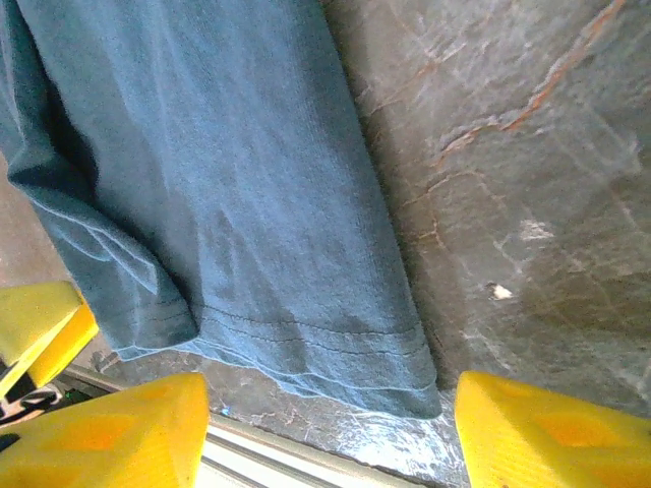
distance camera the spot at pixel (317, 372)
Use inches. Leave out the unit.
5.0
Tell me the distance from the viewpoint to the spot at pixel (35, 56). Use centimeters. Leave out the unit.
15.2
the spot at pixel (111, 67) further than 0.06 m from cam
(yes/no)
Yes
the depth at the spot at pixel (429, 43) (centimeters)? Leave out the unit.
7.2
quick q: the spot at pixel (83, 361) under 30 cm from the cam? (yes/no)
No
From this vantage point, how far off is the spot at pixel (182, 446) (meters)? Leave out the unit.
0.079
